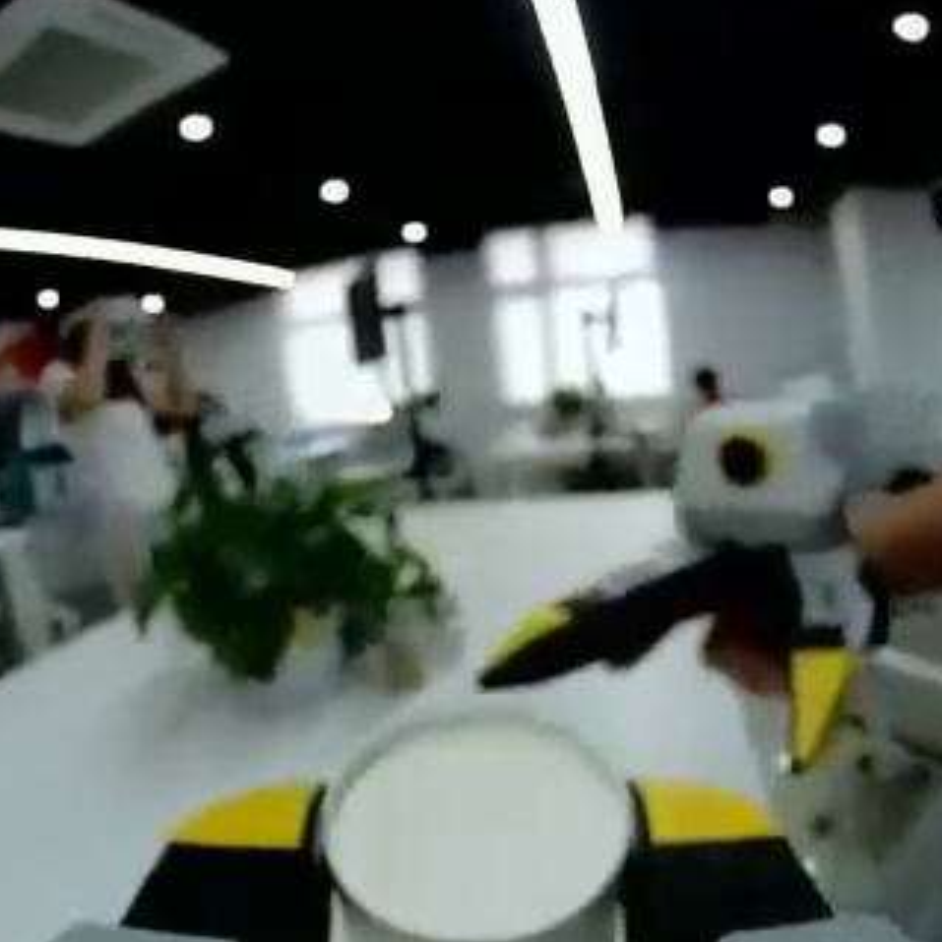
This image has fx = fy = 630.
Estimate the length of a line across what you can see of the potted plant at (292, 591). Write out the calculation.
Actual size ≈ 22.0 cm
Opposite edges: (290, 652), (296, 481)
Apparent size = √((296 − 290)² + (652 − 481)²) = 171 px
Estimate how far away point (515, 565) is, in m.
1.314
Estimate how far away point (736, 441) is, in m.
0.257
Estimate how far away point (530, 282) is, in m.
5.473
